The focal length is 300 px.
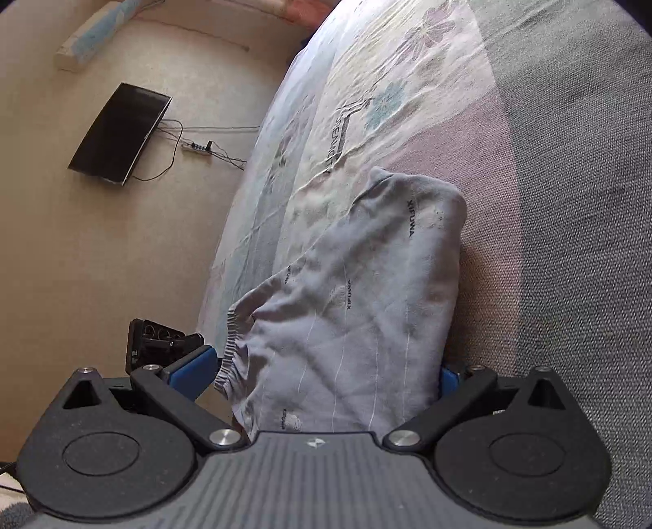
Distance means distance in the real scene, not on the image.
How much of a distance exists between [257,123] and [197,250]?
3.466ft

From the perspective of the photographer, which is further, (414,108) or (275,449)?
(414,108)

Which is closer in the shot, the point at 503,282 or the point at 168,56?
the point at 503,282

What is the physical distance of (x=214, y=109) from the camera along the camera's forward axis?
1869 millimetres

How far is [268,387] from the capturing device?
265 millimetres

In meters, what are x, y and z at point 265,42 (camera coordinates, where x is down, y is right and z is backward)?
(-2.072, -0.442, -2.031)

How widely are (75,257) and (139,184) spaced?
0.606 meters

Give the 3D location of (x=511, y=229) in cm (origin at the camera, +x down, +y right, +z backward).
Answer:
(-2.3, 9.0, -11.8)

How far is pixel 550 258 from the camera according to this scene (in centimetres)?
9.4

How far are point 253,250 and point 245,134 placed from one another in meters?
1.740

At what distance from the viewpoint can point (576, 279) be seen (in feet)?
0.267

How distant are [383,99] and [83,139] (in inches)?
77.92

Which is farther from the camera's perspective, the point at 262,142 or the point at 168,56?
the point at 168,56

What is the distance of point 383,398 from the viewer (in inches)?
6.00

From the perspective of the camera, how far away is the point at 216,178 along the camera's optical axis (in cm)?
184.1

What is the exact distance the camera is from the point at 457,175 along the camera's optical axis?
15.9cm

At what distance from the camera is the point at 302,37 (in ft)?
6.676

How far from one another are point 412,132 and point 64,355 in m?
1.956

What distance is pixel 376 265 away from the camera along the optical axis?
0.182m

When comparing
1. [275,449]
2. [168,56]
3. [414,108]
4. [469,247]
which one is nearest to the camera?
[275,449]

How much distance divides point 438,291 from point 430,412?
2.81 inches

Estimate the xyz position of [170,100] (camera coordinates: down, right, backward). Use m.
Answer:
(-1.206, -0.981, -1.616)

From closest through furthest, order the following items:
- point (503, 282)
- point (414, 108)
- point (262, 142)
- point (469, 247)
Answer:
1. point (503, 282)
2. point (469, 247)
3. point (414, 108)
4. point (262, 142)
